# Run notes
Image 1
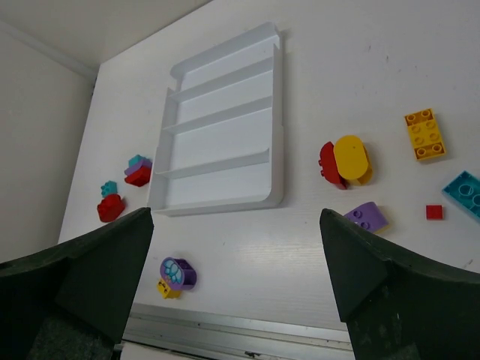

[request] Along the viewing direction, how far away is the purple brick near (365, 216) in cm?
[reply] 34.4 cm
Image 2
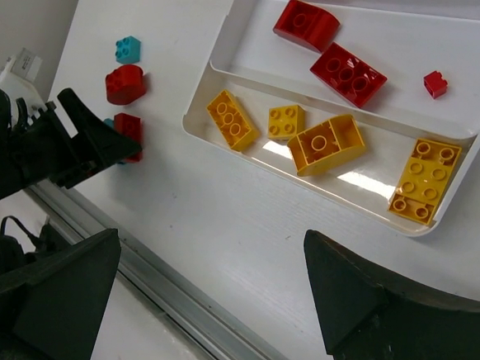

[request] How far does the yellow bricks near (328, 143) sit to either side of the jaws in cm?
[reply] 9.3 cm to the right
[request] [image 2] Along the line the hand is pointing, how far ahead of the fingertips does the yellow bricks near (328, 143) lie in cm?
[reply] 13.0 cm
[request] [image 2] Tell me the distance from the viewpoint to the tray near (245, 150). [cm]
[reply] 36.4 cm
